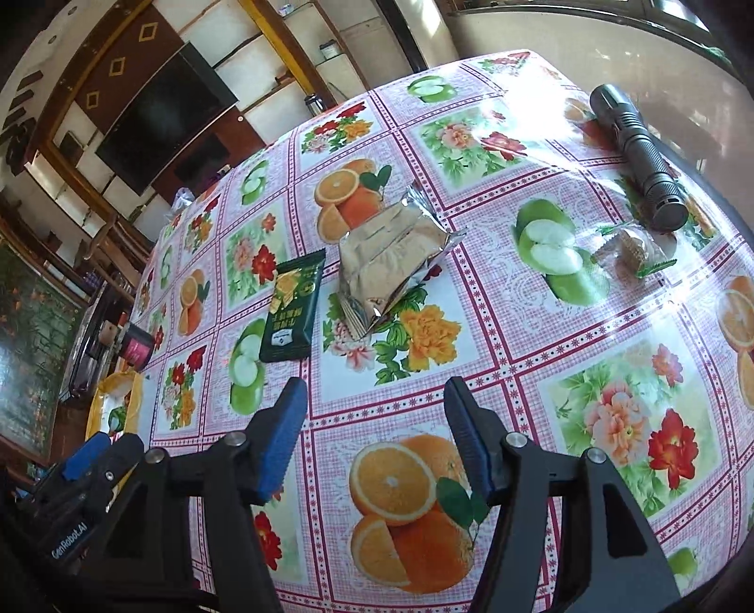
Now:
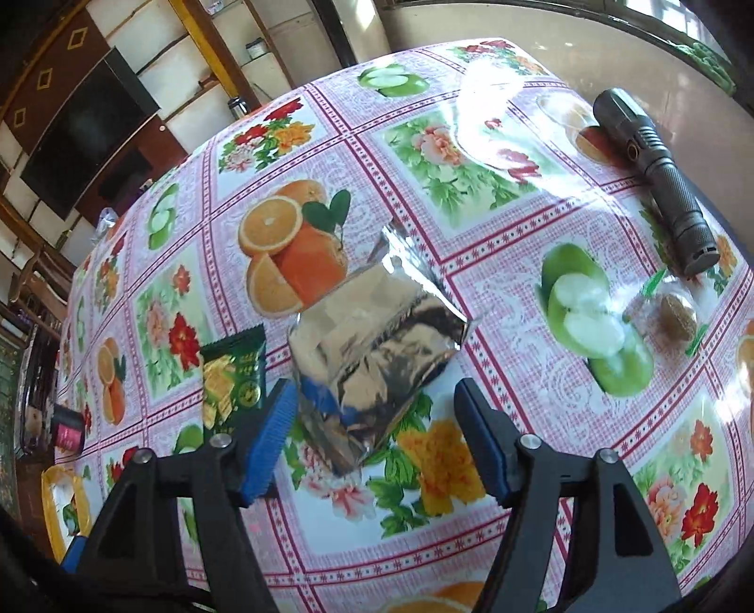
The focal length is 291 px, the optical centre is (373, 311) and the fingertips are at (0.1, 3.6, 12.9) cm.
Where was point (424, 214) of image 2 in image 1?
[437, 179]
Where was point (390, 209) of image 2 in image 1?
[416, 176]
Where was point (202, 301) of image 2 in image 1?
[283, 235]
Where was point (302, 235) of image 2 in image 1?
[357, 192]
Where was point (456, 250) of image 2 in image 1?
[456, 202]
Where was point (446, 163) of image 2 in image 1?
[457, 148]
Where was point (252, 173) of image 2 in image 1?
[327, 154]
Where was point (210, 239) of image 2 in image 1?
[293, 196]
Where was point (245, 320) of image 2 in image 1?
[313, 246]
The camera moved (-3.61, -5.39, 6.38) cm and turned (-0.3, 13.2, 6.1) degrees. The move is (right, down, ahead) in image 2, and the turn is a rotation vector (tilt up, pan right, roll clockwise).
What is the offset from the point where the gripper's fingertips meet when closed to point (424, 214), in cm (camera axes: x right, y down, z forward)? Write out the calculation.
In image 1: (437, 179)
Lens distortion: small
Corrected for the turn = (437, 179) rotated by (0.3, -13.2, -6.1) degrees = (355, 177)
Parallax in x = 355 - 424 = -69 px
Pixels from centre = 355 - 373 = -18 px
Depth = (focal length · move right - pixels from centre · move ahead) / parallax = (291 · (-3.61) - (-18) · 6.38) / (-69) = (-1050.51 - (-114.84)) / (-69) = -935.67 / (-69) = 13.6 cm
Right of the camera ≈ 2.5 cm
Down from the camera ≈ -4.8 cm
From the fingertips = (right, down, depth) - fingertips = (2.5, -4.8, 13.6) - (0.1, 3.6, 12.9) = (2.4, -8.4, 0.7) cm
Would closing now pinch that exact spot? no
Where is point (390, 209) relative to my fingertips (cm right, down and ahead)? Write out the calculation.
In image 1: (416, 176)
Lens distortion: small
Corrected for the turn = (416, 176) rotated by (0.3, -13.2, -6.1) degrees = (334, 174)
Parallax in x = 334 - 390 = -56 px
Pixels from centre = 334 - 373 = -39 px
Depth = (focal length · move right - pixels from centre · move ahead) / parallax = (291 · (-3.61) - (-39) · 6.38) / (-56) = (-1050.51 - (-248.82)) / (-56) = -801.69 / (-56) = 14.3 cm
Right of the camera ≈ 0.9 cm
Down from the camera ≈ -5.2 cm
From the fingertips = (right, down, depth) - fingertips = (0.9, -5.2, 14.3) - (0.1, 3.6, 12.9) = (0.8, -8.8, 1.4) cm
Would closing now pinch that exact spot? no
